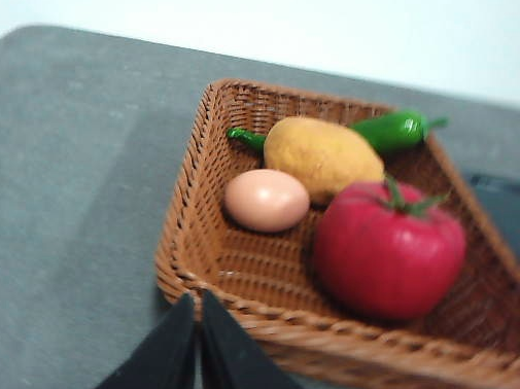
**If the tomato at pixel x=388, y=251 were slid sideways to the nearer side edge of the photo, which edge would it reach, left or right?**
right

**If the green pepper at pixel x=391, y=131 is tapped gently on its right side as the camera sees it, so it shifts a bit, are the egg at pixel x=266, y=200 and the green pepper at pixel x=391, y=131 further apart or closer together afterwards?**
closer together

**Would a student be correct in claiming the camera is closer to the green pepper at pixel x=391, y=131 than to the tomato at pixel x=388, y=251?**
no

